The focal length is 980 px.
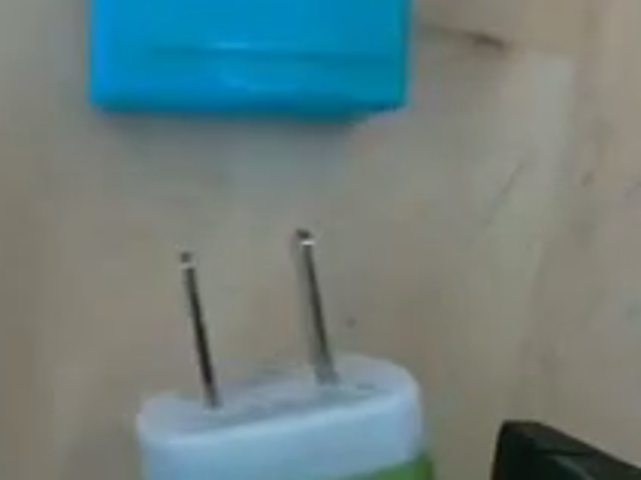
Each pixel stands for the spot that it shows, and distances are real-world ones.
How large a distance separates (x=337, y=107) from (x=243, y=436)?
1.47 inches

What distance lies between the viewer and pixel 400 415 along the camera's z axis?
0.299 feet

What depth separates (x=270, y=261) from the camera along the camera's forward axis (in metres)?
0.117

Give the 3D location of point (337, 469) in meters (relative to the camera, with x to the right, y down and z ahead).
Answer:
(0.001, 0.021, 0.089)

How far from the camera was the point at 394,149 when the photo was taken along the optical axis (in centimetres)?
12.0

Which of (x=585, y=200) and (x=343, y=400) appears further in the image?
(x=585, y=200)

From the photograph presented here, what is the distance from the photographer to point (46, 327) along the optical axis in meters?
0.110

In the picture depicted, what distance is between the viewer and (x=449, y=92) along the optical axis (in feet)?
0.401

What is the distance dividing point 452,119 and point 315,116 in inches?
0.76

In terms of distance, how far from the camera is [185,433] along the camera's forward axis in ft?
0.299

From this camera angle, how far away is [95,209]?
0.111 meters

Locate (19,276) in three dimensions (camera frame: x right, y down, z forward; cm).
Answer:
(-3.5, 0.4, 10.9)

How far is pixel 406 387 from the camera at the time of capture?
0.093 meters

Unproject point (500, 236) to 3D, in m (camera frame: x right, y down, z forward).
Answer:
(0.021, 0.000, 0.124)

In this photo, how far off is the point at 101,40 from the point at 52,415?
4.3 centimetres

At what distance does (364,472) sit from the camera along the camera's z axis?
0.089 metres

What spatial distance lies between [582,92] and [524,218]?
0.017m

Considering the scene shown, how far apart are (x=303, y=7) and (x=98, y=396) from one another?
0.049m

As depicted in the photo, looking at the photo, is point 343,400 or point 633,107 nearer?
point 343,400

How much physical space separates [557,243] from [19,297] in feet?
0.215
